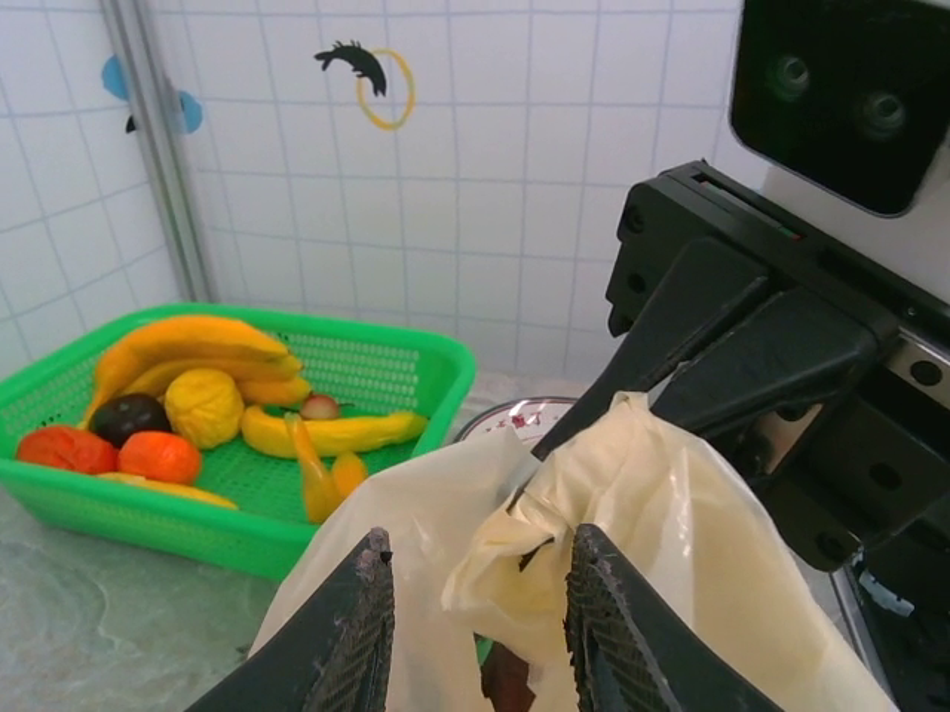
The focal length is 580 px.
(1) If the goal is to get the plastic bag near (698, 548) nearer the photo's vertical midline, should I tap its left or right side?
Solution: right
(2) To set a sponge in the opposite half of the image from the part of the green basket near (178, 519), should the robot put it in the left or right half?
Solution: right
